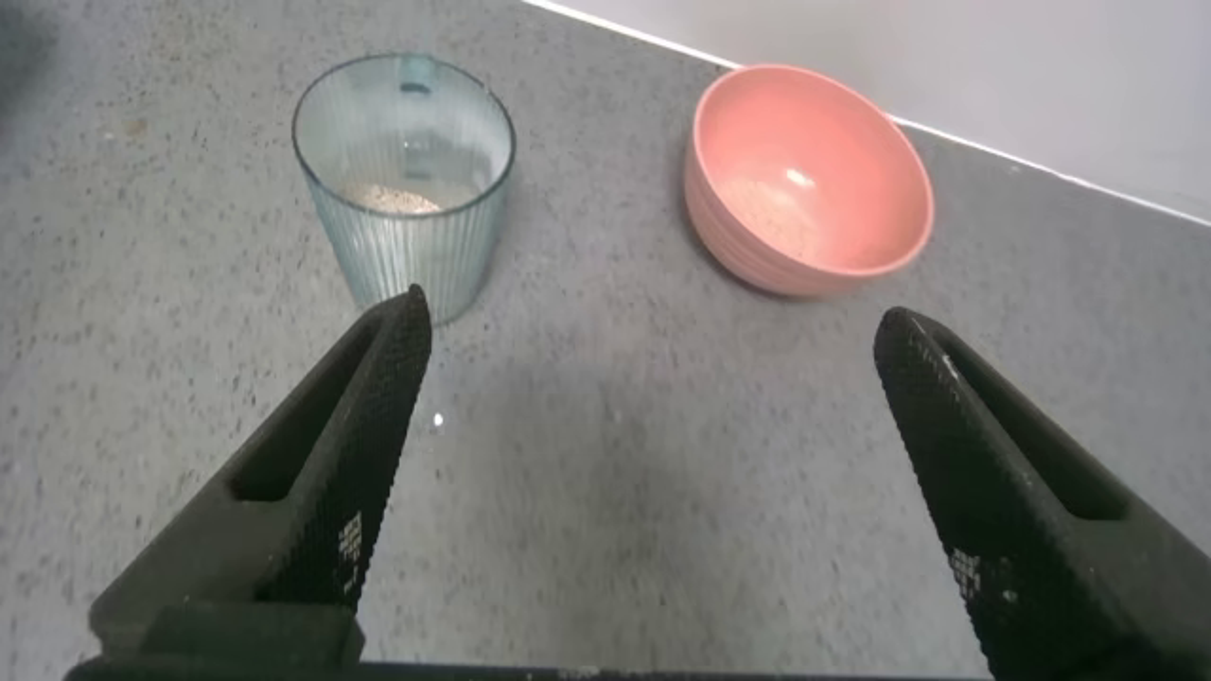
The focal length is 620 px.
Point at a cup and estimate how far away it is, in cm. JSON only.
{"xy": [403, 180], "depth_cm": 31.2}
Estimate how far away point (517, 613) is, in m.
0.273
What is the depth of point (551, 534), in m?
0.291
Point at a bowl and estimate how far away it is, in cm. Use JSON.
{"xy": [810, 174], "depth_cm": 39.9}
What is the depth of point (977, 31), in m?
0.423
